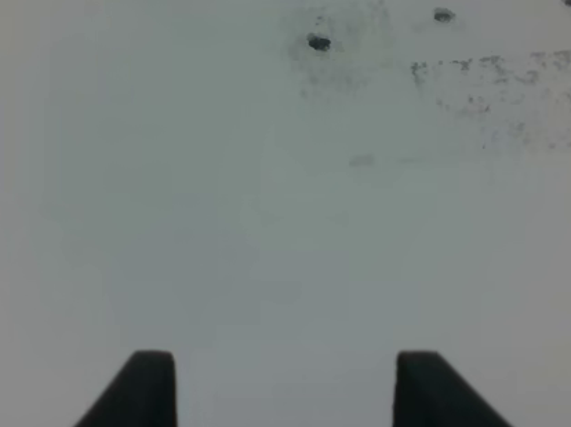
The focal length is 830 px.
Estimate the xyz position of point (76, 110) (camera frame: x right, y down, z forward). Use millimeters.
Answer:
(-99, -49, 393)

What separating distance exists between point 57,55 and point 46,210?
0.09 meters

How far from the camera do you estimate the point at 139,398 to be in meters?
0.10

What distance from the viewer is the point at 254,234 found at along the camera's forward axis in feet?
1.18

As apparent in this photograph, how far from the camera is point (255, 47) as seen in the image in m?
0.41

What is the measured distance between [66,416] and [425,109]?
0.21 meters

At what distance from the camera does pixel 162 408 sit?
0.11m

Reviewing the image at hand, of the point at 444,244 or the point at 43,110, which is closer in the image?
the point at 444,244

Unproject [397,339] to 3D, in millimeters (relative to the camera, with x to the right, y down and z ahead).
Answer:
(45, 50, 337)

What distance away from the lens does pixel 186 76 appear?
0.41 m

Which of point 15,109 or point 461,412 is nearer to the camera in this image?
point 461,412

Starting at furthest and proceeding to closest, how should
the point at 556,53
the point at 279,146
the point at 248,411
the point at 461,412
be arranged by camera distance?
the point at 556,53
the point at 279,146
the point at 248,411
the point at 461,412

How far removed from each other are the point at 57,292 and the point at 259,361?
0.291 feet

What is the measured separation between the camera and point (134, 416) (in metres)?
0.10

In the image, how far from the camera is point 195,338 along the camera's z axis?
13.20 inches

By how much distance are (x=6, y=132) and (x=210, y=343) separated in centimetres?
14.3

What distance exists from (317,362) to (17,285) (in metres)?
0.13

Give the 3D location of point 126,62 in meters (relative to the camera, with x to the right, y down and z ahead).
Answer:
(-0.079, -0.074, 0.409)

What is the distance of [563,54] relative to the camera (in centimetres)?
41.5

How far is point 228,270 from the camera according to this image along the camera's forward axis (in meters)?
0.35

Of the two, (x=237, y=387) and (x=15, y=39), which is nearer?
(x=237, y=387)

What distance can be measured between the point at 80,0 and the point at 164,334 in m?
0.19

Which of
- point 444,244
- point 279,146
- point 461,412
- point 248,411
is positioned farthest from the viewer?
point 279,146
